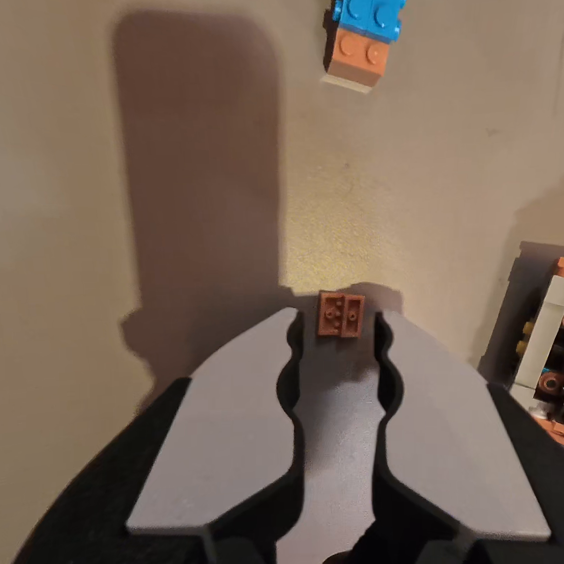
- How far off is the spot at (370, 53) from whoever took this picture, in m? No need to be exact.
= 0.12
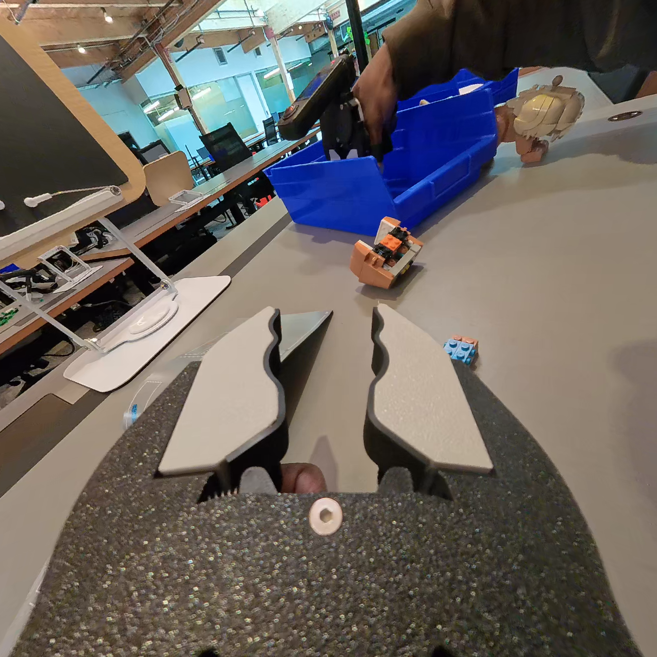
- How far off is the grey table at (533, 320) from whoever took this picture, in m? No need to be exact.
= 0.20
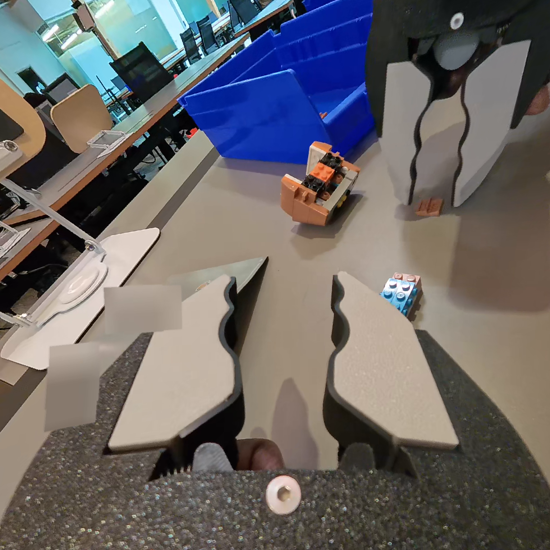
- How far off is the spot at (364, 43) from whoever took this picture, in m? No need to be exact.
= 0.41
